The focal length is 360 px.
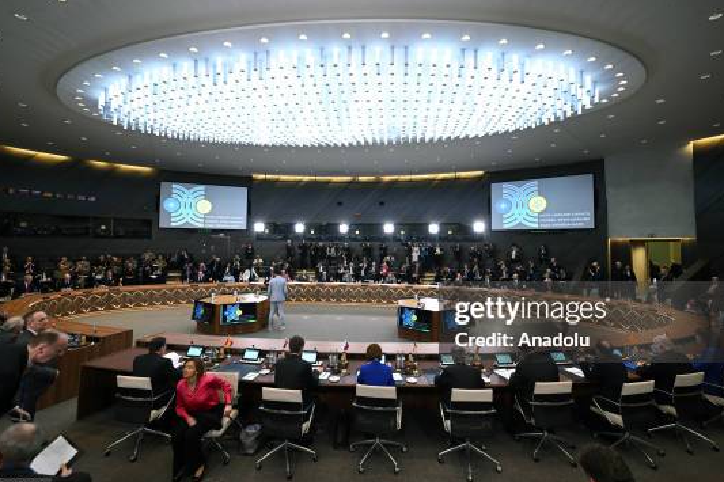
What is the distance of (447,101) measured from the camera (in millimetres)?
7769

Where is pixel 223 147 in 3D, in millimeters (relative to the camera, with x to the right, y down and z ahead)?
(-4714, -3211, 12212)

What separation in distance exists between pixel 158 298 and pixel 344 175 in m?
9.49

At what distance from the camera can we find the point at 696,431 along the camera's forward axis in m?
4.45

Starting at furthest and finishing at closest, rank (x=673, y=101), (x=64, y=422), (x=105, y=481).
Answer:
1. (x=673, y=101)
2. (x=64, y=422)
3. (x=105, y=481)

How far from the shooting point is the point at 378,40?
5.73 m

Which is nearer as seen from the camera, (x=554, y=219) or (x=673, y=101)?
(x=673, y=101)

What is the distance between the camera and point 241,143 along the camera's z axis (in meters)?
11.6

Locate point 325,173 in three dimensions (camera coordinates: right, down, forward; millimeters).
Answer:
(-1690, -3176, 16649)

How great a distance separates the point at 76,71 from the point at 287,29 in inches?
175

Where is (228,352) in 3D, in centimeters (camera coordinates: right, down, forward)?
(-198, 165, 544)

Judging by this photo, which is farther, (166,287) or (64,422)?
(166,287)

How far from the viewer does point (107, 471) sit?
3659 mm

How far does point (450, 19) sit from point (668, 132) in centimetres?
901

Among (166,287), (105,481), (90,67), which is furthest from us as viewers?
(166,287)

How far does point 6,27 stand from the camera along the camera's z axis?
5422 millimetres

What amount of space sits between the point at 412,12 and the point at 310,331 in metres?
7.45

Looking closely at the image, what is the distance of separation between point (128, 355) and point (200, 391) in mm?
2346

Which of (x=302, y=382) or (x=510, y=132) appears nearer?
(x=302, y=382)

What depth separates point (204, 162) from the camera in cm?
1459

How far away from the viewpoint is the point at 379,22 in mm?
5233

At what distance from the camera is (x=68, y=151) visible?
13240 millimetres

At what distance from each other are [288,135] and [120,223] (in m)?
10.7
